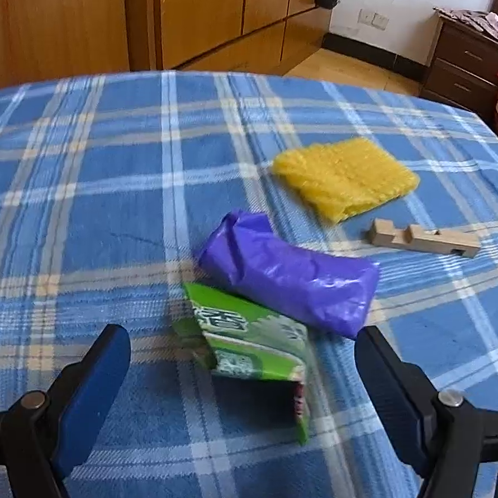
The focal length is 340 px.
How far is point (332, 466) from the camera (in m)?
0.106
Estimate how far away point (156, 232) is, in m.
0.172
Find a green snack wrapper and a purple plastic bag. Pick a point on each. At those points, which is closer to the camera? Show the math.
Green snack wrapper: pixel (251, 343), depth ≈ 10.1 cm
Purple plastic bag: pixel (322, 290), depth ≈ 13.6 cm
Comparison: 10.1 < 13.6
Closer to the camera: green snack wrapper
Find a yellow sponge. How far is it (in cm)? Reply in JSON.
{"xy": [350, 176], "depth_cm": 19.5}
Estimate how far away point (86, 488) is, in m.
0.092
